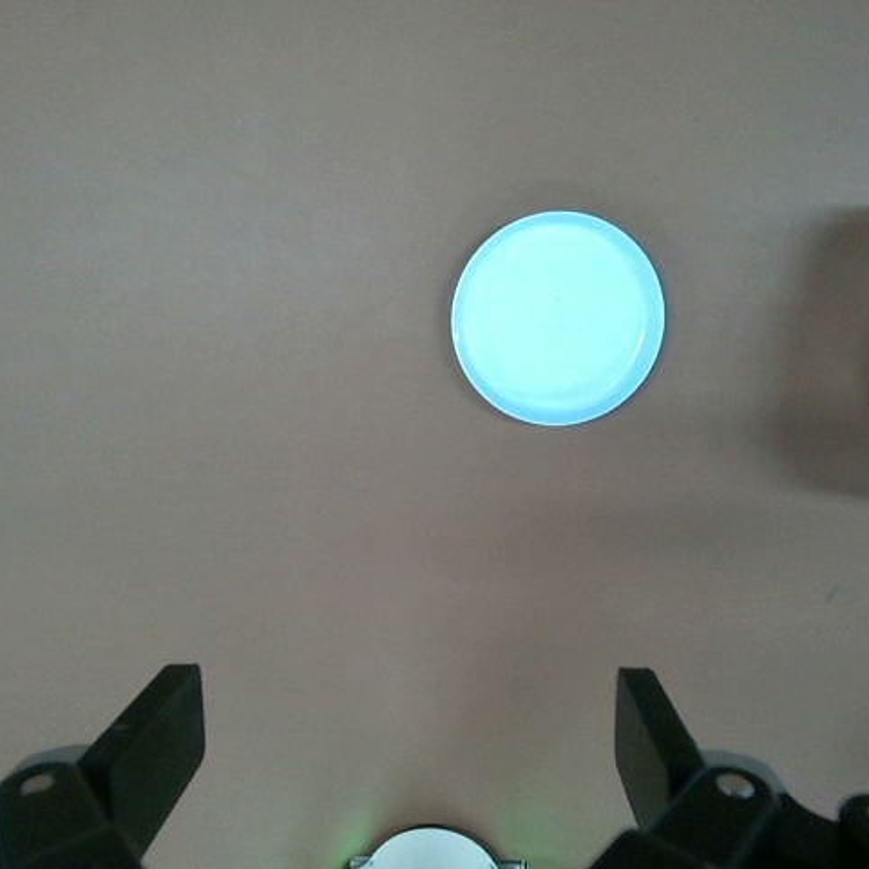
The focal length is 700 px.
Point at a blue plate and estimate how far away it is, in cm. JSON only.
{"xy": [558, 312], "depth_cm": 62.5}
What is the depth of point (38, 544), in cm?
68.9
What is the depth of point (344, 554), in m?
0.679
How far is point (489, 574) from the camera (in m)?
0.677
